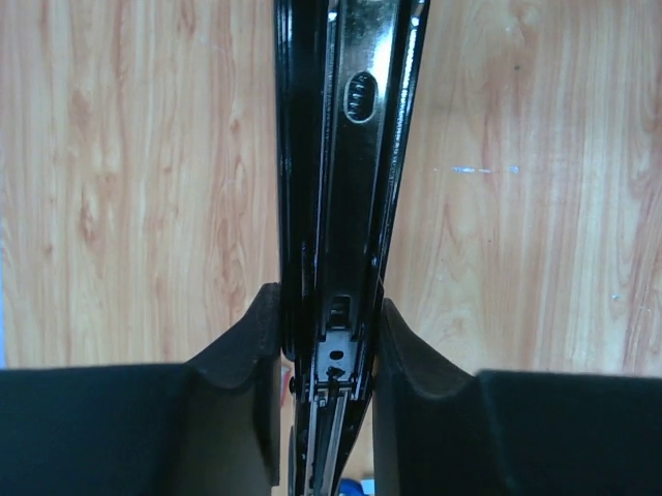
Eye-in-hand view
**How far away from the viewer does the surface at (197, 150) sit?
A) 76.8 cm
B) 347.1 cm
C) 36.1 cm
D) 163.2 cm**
C

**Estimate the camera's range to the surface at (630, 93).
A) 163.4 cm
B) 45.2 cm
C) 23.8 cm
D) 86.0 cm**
C

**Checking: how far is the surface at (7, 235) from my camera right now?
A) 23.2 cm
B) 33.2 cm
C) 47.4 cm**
C

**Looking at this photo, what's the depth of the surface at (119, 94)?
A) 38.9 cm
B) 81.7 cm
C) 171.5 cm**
A

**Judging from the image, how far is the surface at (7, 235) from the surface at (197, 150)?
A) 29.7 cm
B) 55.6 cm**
A

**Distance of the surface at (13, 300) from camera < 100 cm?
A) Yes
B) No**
A

